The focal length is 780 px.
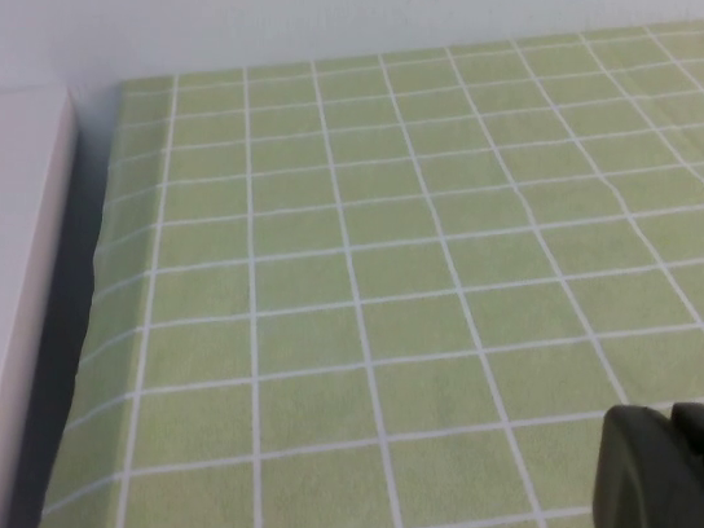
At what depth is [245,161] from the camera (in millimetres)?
467

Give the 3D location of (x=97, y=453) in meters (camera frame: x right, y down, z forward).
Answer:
(-0.099, 0.074, 0.307)

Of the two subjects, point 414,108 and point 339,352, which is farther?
point 414,108

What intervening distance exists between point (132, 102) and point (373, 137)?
17.5 centimetres

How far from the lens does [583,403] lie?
12.23 inches

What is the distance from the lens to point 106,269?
1.321 ft

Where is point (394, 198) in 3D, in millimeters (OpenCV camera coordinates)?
(23, -36, 428)

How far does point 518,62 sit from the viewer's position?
1.791ft

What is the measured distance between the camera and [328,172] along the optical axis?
45.1 cm

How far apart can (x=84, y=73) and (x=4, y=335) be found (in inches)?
10.12

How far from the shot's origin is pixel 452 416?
1.014 ft

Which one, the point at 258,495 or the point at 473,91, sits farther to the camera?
the point at 473,91

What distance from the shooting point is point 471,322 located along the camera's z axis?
34.8 centimetres

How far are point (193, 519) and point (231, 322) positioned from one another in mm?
101

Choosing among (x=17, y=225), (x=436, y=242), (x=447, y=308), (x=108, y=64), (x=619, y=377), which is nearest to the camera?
(x=619, y=377)

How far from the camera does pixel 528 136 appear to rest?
469mm

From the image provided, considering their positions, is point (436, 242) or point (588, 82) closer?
point (436, 242)

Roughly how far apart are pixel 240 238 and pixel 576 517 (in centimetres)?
21.6

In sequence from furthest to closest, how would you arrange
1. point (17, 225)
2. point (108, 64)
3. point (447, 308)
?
point (108, 64)
point (17, 225)
point (447, 308)

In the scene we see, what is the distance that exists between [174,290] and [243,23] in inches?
9.73

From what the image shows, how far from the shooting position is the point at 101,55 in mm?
549

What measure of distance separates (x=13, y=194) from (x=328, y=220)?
0.617 ft

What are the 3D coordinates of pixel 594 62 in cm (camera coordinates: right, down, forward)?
(16.6, -13.8, 53.8)
